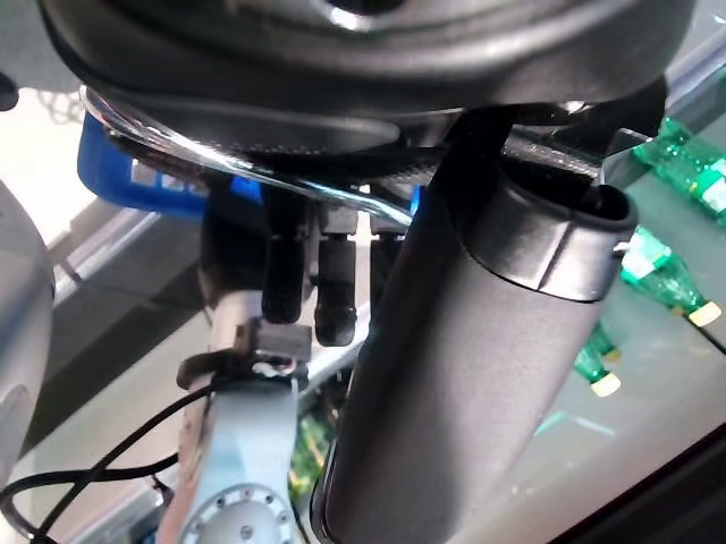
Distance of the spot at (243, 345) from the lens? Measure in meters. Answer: around 0.215 m
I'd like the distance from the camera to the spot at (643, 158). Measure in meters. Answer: around 0.515 m
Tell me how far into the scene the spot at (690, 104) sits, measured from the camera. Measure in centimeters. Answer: around 48.0 cm
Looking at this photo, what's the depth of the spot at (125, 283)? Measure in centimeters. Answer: around 73.6 cm
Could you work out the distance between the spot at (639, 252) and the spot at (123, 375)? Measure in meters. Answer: around 1.127 m
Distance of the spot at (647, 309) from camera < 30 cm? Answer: no
